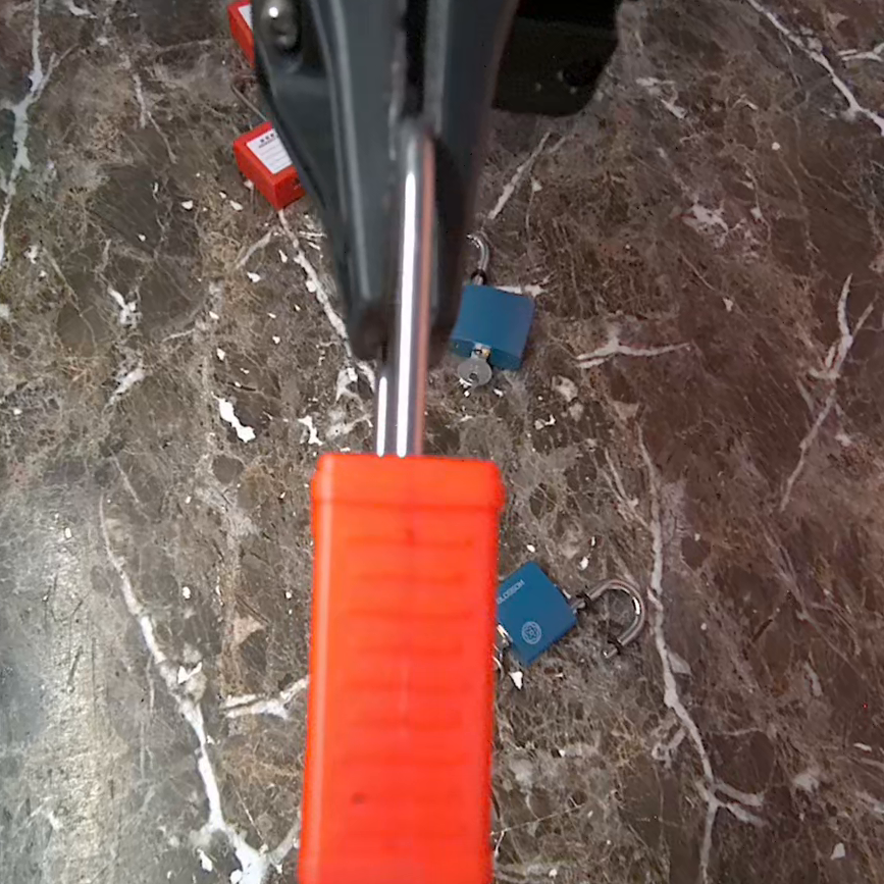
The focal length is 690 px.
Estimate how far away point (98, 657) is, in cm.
34.5
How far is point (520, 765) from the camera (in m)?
0.332
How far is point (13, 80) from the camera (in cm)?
47.9
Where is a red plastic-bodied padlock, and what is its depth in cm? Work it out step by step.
Position in the image: (404, 514)
Opposite edges: (309, 684), (493, 690)
Size in the image = √((493 - 309)² + (690 - 684)²) = 184 px
True size ≈ 1.9 cm
Depth = focal length × true size / size in the image = 690 × 1.9 / 184 = 7.1 cm
